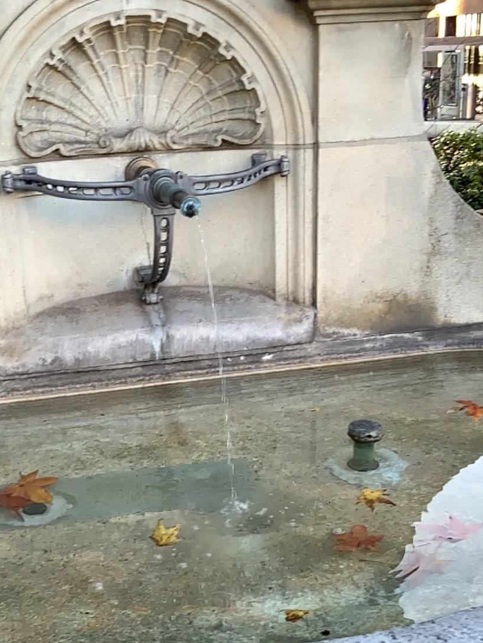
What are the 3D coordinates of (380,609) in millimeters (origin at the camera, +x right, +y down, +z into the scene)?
(220, 457, 1471)

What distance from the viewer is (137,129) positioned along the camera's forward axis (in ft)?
8.34

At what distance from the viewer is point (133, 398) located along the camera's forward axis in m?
2.62

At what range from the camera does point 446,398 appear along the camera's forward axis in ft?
9.37

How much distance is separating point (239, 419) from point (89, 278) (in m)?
0.59

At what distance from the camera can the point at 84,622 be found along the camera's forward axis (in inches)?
57.8

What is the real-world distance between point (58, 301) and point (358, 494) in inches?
41.1

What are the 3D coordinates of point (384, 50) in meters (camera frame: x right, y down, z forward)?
(0.37, -0.71, 2.51)

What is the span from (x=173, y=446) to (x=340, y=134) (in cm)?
97

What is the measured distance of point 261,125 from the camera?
8.35 ft

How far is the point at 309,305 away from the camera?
106 inches

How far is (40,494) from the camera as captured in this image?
2.57 meters

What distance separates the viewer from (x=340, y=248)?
2.65 m

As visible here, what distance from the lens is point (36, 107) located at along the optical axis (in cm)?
242

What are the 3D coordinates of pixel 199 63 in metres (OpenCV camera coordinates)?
(-0.11, -0.68, 2.52)
